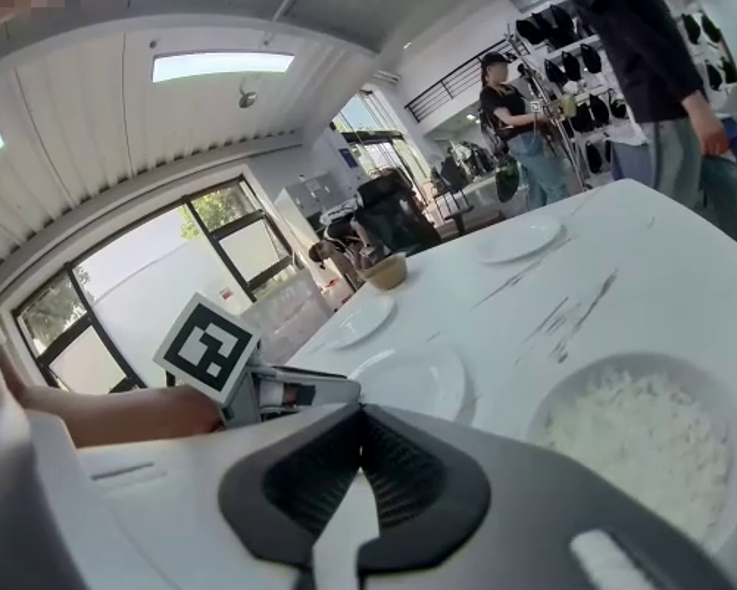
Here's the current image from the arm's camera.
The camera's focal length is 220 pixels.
From where this photo was taken, how far away is the spot at (436, 231)?
1.62 m.
The spot at (325, 121) and the spot at (211, 308): which is further from the camera?
The spot at (325, 121).
From this vantage point, how far off is the spot at (177, 280)?
2.20 m.
Judge whether the spot at (286, 152) lies more than 6 m away from the camera. (yes/no)
No.
